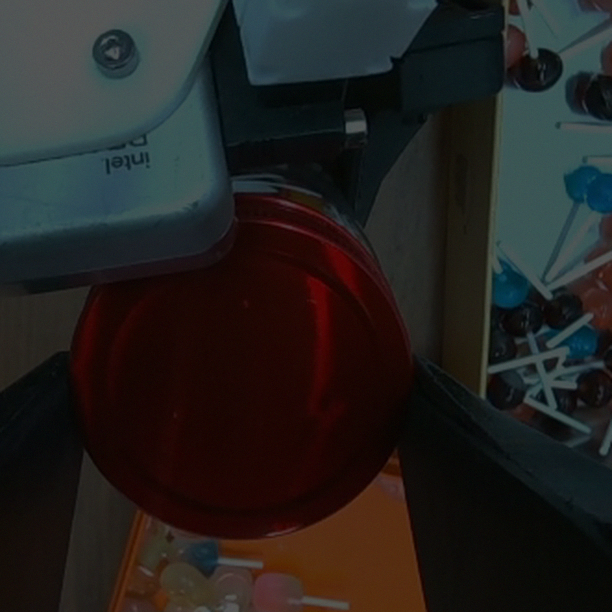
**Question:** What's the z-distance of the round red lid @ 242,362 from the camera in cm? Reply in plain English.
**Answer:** The z-distance from the camera to the round red lid @ 242,362 is 12 cm.

